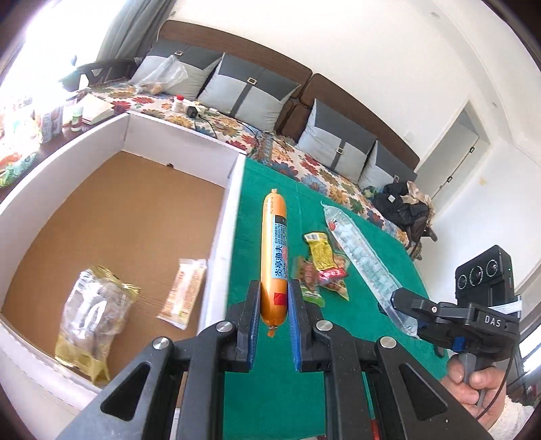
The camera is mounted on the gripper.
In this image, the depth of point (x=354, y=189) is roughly one hundred thirty-four centimetres.
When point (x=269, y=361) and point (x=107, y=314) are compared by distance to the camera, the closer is point (x=107, y=314).
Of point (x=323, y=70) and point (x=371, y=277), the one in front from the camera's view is point (x=371, y=277).
